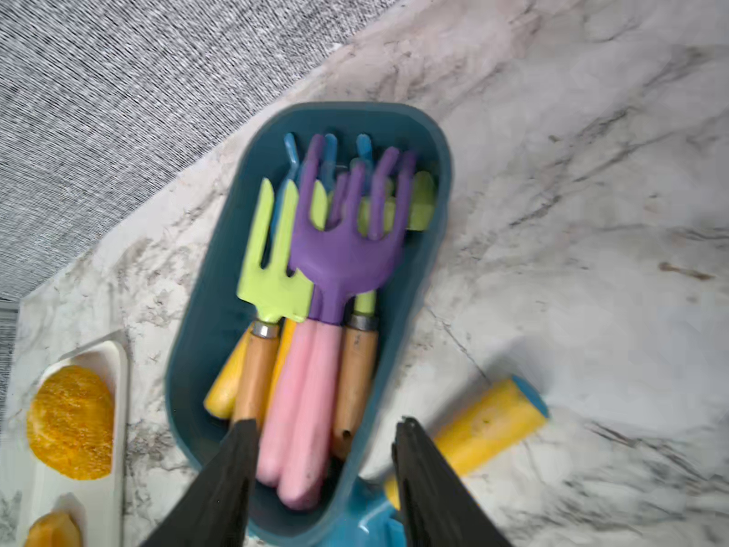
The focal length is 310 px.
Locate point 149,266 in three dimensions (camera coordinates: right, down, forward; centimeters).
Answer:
(-28.1, -0.9, 36.5)

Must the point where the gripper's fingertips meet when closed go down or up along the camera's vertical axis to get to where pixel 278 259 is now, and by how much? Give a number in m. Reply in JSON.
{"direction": "up", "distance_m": 0.058}

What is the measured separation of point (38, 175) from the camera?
1.066 feet

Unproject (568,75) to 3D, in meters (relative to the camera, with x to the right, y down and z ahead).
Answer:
(0.128, -0.118, 0.211)

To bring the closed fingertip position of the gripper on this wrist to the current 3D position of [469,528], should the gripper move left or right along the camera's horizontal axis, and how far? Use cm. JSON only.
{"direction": "right", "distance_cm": 3.2}

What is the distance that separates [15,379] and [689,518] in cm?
80.9

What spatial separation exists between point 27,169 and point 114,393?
27.5cm

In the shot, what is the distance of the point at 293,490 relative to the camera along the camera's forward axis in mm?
176

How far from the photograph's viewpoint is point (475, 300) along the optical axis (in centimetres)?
20.5

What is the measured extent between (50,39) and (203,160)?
0.16 metres

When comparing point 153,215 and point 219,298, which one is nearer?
point 219,298

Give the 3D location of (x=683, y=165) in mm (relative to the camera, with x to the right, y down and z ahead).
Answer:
(164, -53, 182)

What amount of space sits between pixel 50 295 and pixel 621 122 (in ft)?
2.48

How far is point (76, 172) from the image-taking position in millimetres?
335

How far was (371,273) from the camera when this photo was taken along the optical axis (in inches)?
7.46

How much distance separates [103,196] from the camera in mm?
370

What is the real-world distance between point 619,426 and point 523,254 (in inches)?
3.61

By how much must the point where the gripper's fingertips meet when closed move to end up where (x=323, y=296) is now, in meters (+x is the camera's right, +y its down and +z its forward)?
(-0.015, -0.035, 0.096)

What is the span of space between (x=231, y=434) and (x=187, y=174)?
1.268 ft

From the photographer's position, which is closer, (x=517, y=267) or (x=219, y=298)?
(x=517, y=267)

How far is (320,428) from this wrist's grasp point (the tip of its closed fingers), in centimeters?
9.6

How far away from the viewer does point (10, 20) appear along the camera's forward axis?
0.692ft

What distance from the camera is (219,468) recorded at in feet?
0.23

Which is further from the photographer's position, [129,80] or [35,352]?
[35,352]

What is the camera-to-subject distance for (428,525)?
2.92 inches

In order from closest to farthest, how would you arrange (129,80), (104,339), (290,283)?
1. (290,283)
2. (129,80)
3. (104,339)

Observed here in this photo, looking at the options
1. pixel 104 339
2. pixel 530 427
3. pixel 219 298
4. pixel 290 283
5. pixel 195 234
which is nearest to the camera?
pixel 530 427
